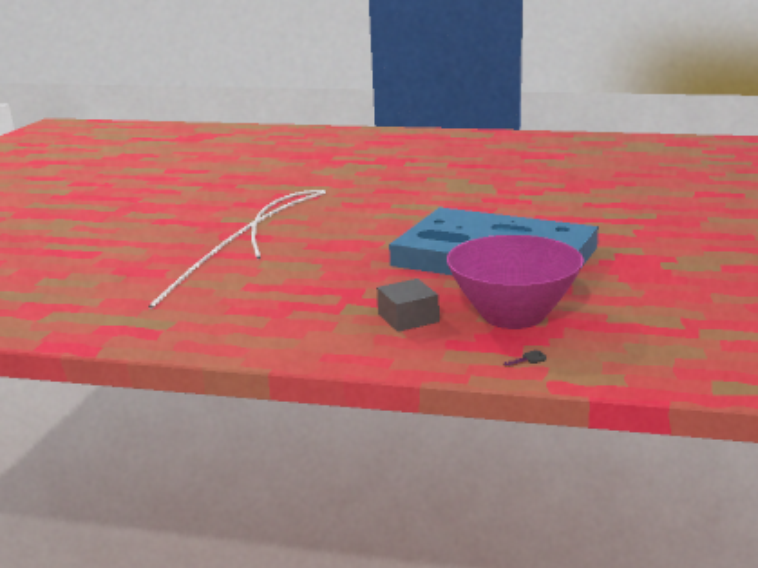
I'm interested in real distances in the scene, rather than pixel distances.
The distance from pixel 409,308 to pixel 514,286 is 0.115 m.
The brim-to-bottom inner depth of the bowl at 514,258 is 0.056 m.
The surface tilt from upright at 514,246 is 24 deg.
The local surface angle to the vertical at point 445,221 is 88 deg.
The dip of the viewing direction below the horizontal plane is 23 deg.
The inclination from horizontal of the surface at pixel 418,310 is 89 deg.
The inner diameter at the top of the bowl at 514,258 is 0.132 m.
